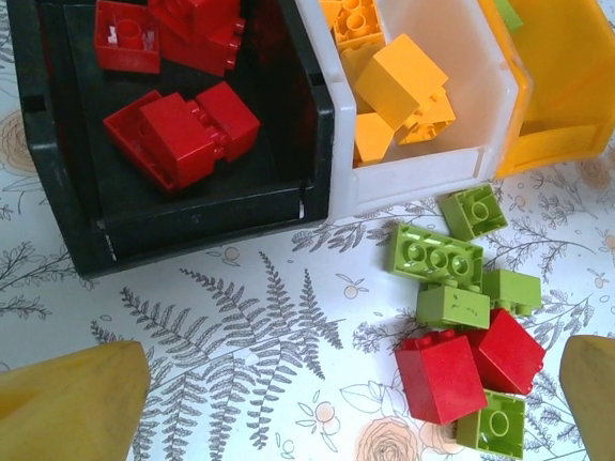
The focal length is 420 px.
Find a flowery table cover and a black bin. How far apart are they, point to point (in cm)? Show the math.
Flowery table cover: pixel (270, 333), depth ≈ 22.7 cm
Black bin: pixel (120, 225), depth ≈ 17.7 cm
Difference in the image plane ≈ 8.2 cm
Depth difference = 22.7 − 17.7 = 5.0 cm
Distance = √(difference in the image plane² + depth difference²) = √(8.2² + 5.0²) = 9.6 cm
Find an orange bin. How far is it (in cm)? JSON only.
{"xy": [569, 62], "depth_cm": 32.9}
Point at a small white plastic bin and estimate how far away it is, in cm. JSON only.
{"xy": [426, 0], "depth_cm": 28.5}
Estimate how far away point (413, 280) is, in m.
0.268
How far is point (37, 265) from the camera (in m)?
0.199
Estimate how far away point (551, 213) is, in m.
0.330
